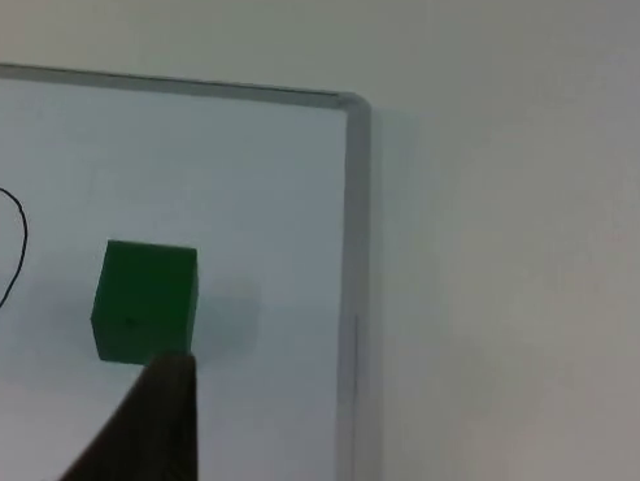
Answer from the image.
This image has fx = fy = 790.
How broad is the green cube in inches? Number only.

2.0

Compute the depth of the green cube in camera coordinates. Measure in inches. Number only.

16.1

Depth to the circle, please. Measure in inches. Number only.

19.5

